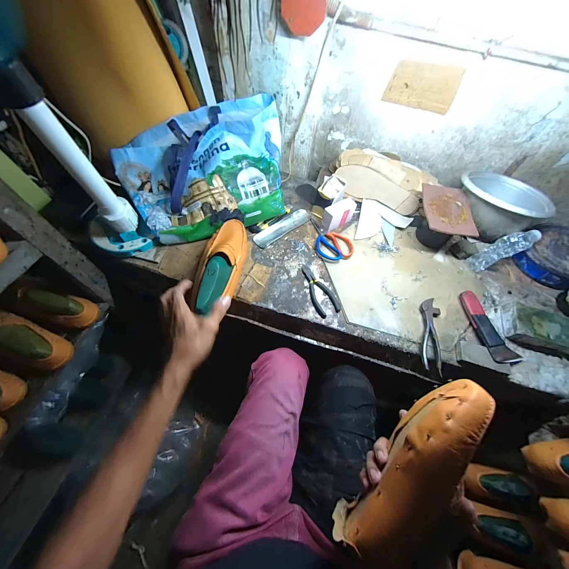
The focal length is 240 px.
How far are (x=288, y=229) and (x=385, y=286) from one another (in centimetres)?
32.0

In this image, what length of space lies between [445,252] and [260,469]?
738 mm

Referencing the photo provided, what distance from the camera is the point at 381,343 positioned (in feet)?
1.851

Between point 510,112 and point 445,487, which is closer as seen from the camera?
point 445,487

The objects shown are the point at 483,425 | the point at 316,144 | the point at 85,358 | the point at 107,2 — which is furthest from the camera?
the point at 316,144

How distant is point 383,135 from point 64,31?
81.3cm

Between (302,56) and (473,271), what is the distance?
754 millimetres

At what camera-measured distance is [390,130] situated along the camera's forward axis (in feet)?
2.540

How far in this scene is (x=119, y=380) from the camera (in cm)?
84.9

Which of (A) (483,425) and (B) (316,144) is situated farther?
(B) (316,144)

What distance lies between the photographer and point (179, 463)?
828 millimetres

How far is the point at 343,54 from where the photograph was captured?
0.654m

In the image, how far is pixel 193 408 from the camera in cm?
92.9

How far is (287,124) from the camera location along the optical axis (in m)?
0.799

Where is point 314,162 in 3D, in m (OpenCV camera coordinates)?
(0.120, -0.480, 0.949)

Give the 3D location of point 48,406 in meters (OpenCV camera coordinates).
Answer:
(-0.656, 0.338, 0.668)

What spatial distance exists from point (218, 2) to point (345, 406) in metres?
1.038

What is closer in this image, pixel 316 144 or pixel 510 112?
pixel 510 112

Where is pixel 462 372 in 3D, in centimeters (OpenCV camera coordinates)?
(51.3, 25.4, 69.3)

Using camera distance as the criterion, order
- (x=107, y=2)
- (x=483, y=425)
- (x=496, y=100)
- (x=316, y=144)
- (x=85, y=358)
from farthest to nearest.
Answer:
1. (x=316, y=144)
2. (x=85, y=358)
3. (x=496, y=100)
4. (x=107, y=2)
5. (x=483, y=425)

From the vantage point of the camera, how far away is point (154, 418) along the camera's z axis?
0.335 m

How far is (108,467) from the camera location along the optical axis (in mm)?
296

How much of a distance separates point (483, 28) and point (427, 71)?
0.386ft
